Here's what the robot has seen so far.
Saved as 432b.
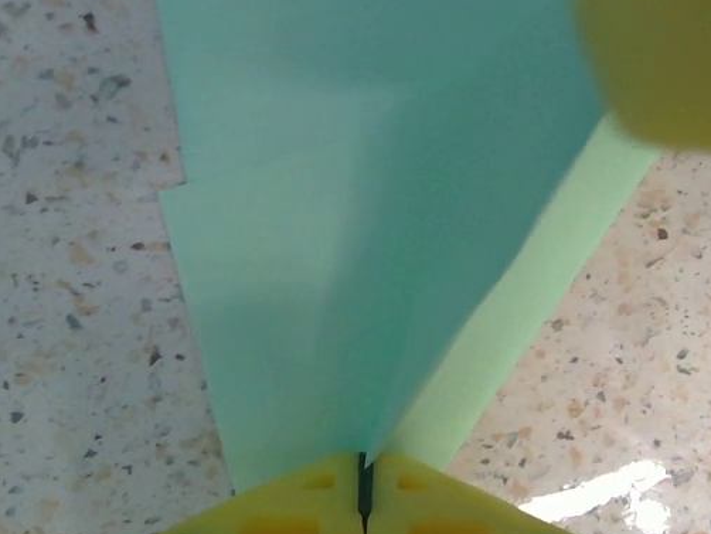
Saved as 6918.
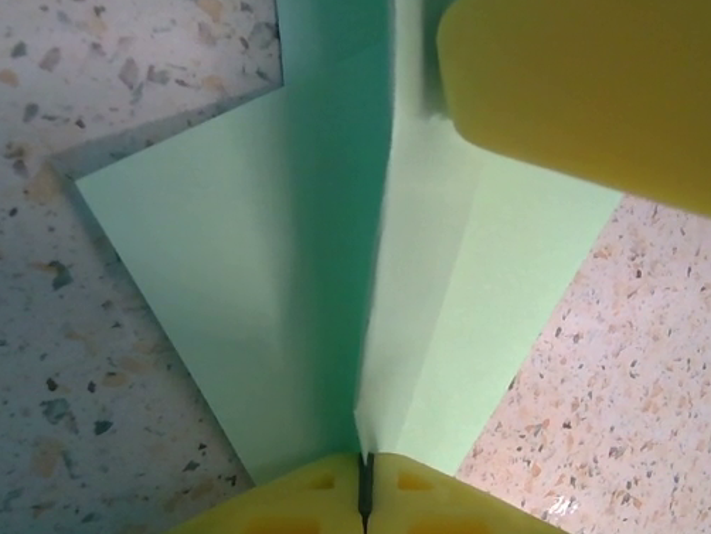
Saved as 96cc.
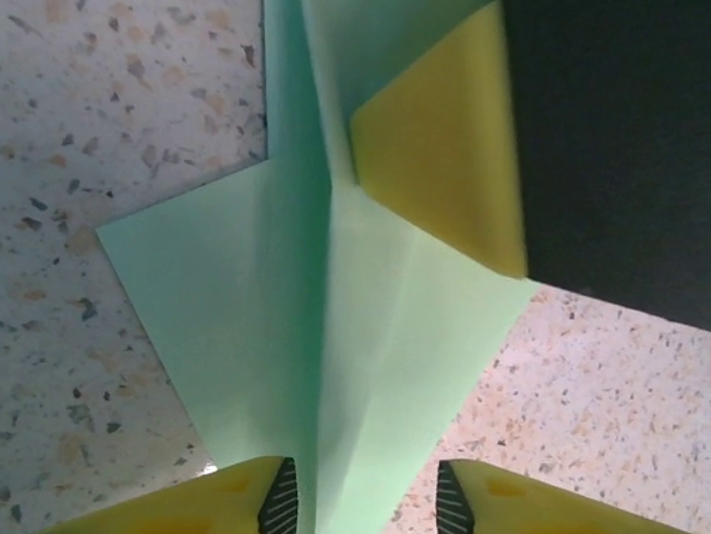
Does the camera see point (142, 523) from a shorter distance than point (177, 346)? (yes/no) yes
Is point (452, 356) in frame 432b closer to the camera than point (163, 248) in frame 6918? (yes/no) no
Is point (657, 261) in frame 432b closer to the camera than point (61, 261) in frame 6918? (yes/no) no
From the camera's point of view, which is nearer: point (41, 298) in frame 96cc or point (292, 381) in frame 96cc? point (41, 298) in frame 96cc
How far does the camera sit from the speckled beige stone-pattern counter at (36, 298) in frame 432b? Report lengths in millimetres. 96 millimeters
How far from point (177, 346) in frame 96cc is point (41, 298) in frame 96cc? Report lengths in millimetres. 23 millimeters
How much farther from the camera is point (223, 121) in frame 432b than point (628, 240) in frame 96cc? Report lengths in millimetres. 34 millimeters
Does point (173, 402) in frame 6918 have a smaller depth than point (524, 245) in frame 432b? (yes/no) yes
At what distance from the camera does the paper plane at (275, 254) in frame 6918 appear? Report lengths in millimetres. 83 millimeters
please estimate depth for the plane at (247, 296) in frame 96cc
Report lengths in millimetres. 106 millimeters
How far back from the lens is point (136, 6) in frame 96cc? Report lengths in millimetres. 91 millimeters
